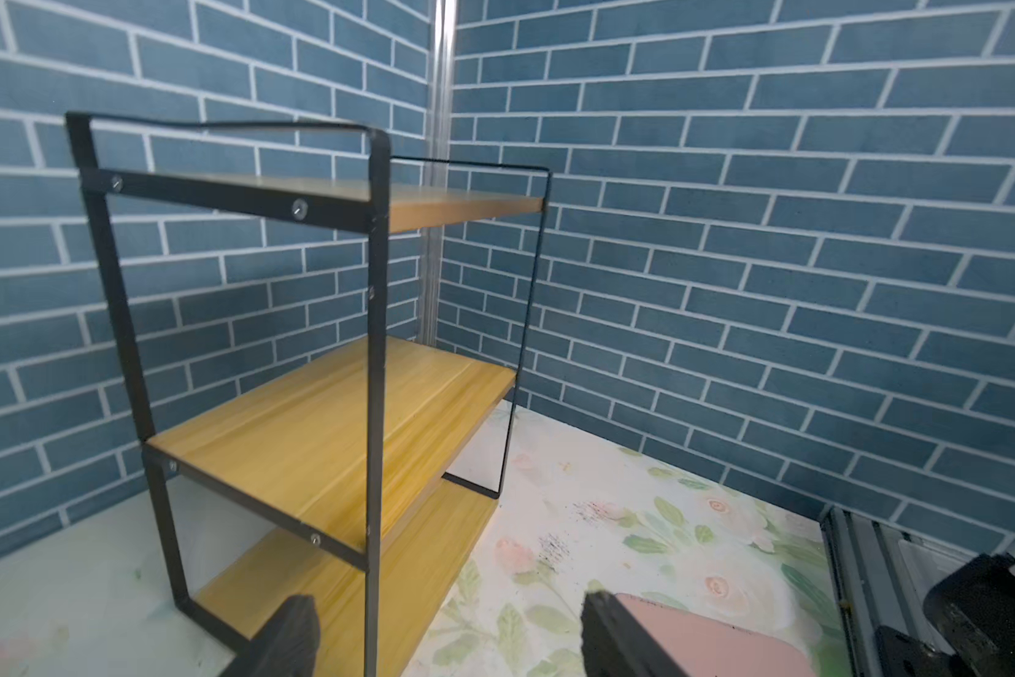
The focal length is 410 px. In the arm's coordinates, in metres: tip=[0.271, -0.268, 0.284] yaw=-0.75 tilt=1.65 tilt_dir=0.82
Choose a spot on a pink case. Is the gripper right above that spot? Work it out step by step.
Pink case: pixel (745, 667)
Spot straight below the gripper: below the image
Error right in the image ≈ 0.267 m
Error up in the image ≈ 0.160 m
Image right, in the arm's axes = (cos(yaw), sin(yaw)) = (cos(-0.75), sin(-0.75)) = (0.732, -0.682)
Image up, in the arm's axes = (-sin(yaw), cos(yaw)) = (0.682, 0.732)
Move = error right × image right + error up × image up = 0.267 × (0.732, -0.682) + 0.160 × (0.682, 0.732) = (0.305, -0.065) m
Target = tip + move = (0.271, -0.268) + (0.305, -0.065) = (0.576, -0.333) m
Length of the move = √(0.305² + (-0.065)²) = 0.312 m
Lined up (within 0.02 m)? 0.312 ≥ 0.02, so no
